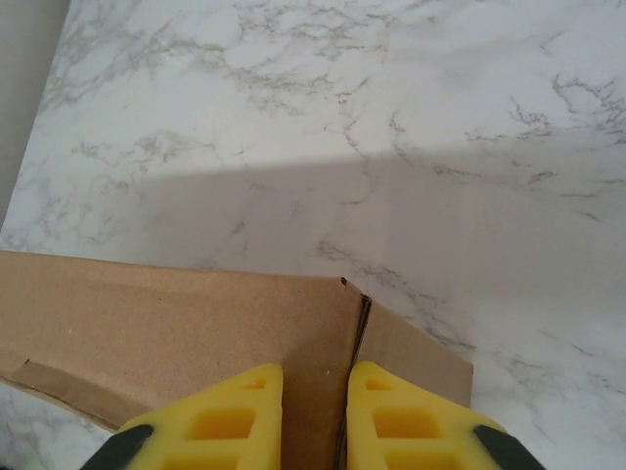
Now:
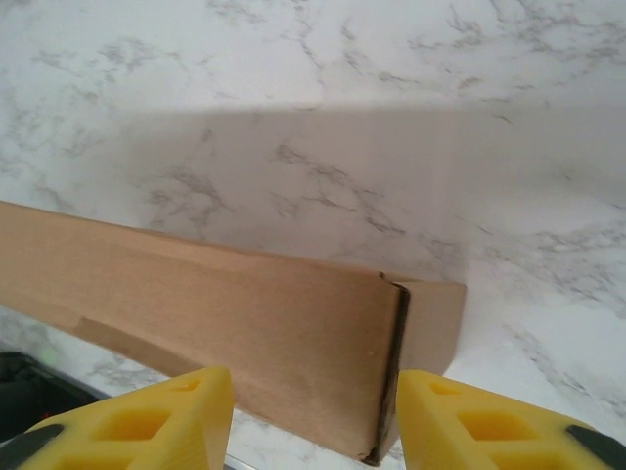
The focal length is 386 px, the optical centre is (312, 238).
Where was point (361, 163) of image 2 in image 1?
[416, 262]
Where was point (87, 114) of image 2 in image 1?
[116, 202]
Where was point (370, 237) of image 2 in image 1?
hidden
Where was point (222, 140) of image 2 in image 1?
[256, 233]
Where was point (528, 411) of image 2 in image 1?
on the gripper
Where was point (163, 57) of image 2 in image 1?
[199, 148]
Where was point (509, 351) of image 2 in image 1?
out of view
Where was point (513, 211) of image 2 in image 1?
[619, 327]
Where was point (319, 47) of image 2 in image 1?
[364, 139]
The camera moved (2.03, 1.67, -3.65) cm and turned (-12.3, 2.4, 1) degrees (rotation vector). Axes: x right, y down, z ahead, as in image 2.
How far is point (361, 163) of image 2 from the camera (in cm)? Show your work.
Match in image 1: (416, 262)
Lens distortion: small
Without the rotation = (416, 262) rotated by (12.3, -2.4, -1) degrees = (399, 177)
Disparity in x = 399 − 361 = 38 px
Pixels from centre = 399 − 312 = 87 px
Depth = (focal length × move right − pixels from centre × move ahead) / disparity = (386 × 2.03 − 87 × (-3.65)) / 38 = (783.58 − (-317.55)) / 38 = 1101.13 / 38 = 29.0 cm
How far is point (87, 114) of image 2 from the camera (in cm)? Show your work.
Match in image 1: (116, 202)
Lens distortion: small
Without the rotation = (116, 202) rotated by (12.3, -2.4, -1) degrees = (84, 117)
Disparity in x = 84 − 87 = -3 px, too small to triangulate
Depth by eye ≈ 43.9 cm
